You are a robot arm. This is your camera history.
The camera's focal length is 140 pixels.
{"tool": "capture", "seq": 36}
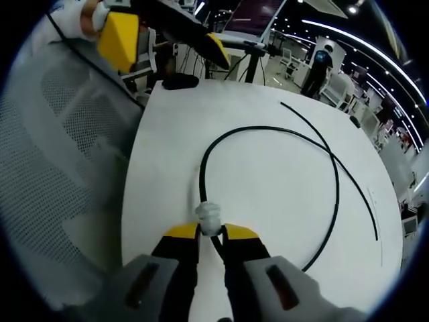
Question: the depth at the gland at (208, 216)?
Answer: ~11.8 centimetres

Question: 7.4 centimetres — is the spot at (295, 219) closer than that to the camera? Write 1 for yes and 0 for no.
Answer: 0

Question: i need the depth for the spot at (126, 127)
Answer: ~22.2 centimetres

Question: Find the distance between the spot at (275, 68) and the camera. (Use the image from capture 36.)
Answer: ~351.8 centimetres

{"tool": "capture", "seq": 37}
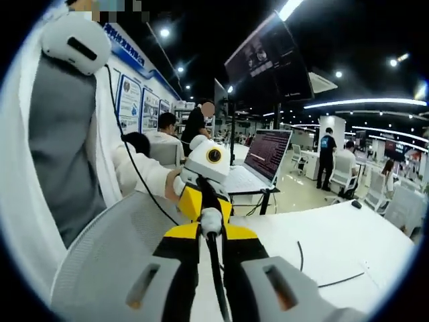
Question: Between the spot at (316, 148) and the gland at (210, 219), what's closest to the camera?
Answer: the gland at (210, 219)

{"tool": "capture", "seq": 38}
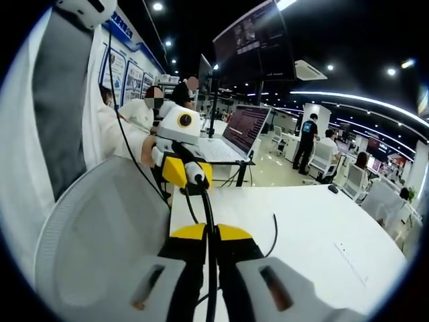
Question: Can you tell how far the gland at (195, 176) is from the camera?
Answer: ~17.0 centimetres

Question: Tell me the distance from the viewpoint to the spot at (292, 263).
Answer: ~28.2 centimetres

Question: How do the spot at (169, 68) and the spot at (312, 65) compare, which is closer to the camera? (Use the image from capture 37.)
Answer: the spot at (312, 65)

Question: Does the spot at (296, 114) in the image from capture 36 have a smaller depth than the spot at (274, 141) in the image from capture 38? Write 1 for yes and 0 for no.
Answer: 1

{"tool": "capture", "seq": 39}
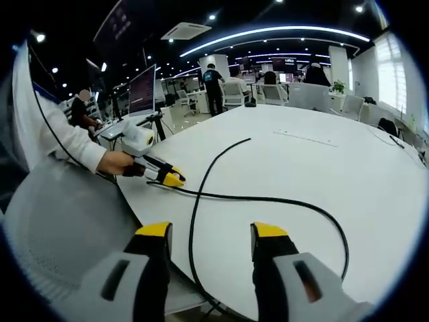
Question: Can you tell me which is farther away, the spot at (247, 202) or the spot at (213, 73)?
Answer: the spot at (213, 73)

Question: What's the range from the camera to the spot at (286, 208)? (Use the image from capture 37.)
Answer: ~199.5 centimetres

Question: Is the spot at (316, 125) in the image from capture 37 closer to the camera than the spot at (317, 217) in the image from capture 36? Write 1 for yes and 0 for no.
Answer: 0

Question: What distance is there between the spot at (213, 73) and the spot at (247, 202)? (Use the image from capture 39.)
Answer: ~354.7 centimetres

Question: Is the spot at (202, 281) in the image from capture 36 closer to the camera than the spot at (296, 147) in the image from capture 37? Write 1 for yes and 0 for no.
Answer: 1

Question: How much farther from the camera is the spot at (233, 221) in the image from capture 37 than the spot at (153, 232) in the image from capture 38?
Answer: 24.5 centimetres

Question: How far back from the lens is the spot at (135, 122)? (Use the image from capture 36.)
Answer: ~24.9 centimetres

